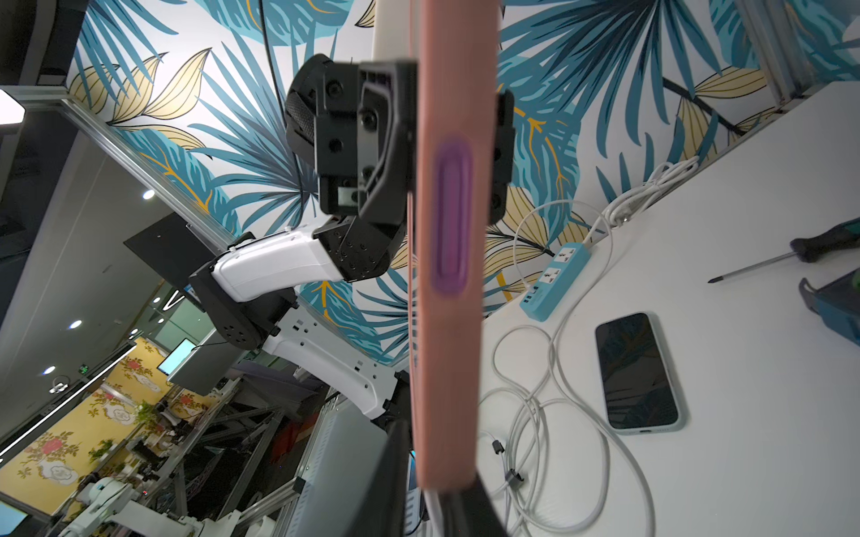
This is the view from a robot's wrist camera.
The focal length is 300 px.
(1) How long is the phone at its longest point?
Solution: 0.147 meters
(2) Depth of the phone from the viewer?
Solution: 0.339 meters
